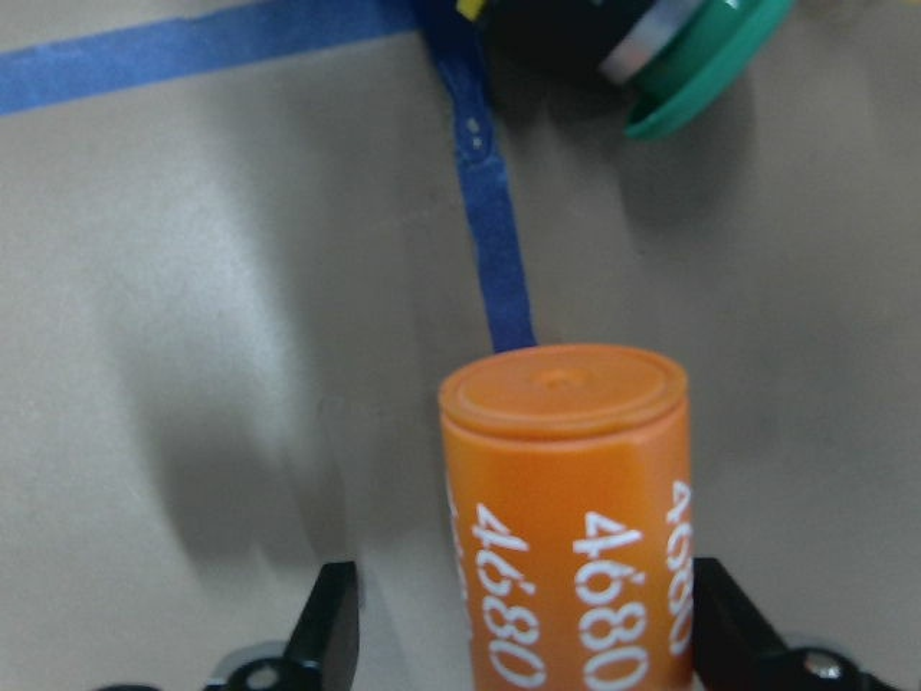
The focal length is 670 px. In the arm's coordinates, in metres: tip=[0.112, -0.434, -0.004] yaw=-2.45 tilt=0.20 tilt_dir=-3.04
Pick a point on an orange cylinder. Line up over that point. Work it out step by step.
Orange cylinder: pixel (567, 454)
Going straight down, the gripper lands at: (512, 579)
Error right in the picture ≈ -0.001 m
Error up in the picture ≈ 0.052 m
Picture right, in the arm's axes = (cos(yaw), sin(yaw)) = (cos(-2.45), sin(-2.45)) = (-0.770, -0.638)
Picture up, in the arm's axes = (-sin(yaw), cos(yaw)) = (0.638, -0.770)
Move = error right × picture right + error up × picture up = -0.001 × (-0.770, -0.638) + 0.052 × (0.638, -0.770) = (0.034, -0.039) m
Goal = tip + move = (0.112, -0.434) + (0.034, -0.039) = (0.146, -0.473) m
Distance to move = √(0.034² + (-0.039)²) = 0.052 m
Lined up to begin with (within 0.02 m)? 0.052 ≥ 0.02, so no
